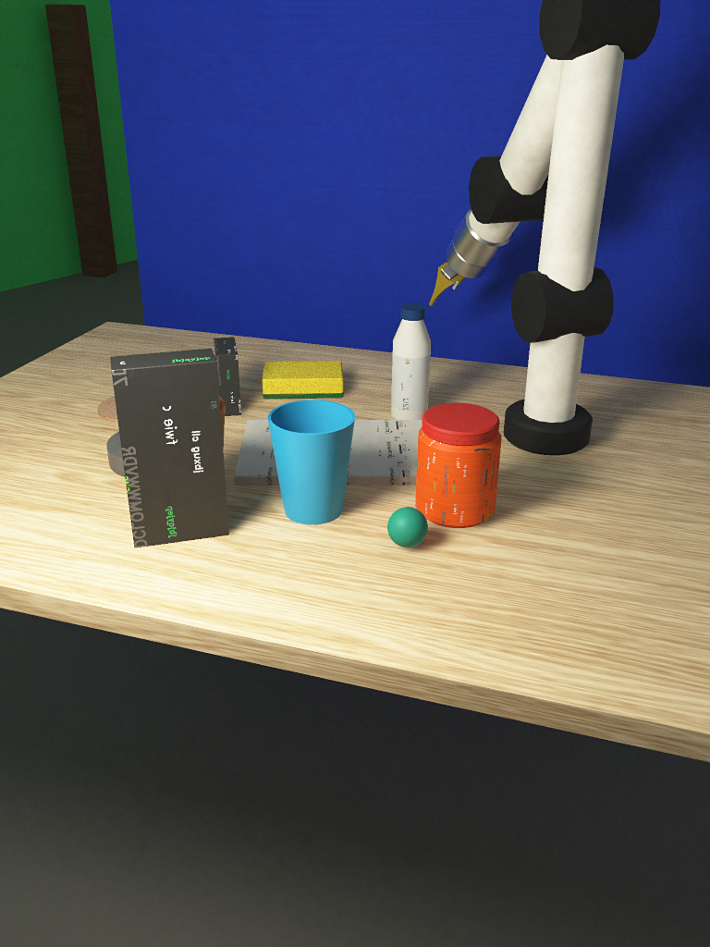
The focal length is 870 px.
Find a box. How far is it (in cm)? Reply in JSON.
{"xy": [171, 445], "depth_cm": 81.9}
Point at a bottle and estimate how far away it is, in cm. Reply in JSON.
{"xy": [410, 365], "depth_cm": 110.1}
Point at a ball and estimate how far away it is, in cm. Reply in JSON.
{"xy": [408, 527], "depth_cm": 83.6}
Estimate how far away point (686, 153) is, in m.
1.252
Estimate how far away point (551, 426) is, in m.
1.036
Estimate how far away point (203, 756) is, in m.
1.427
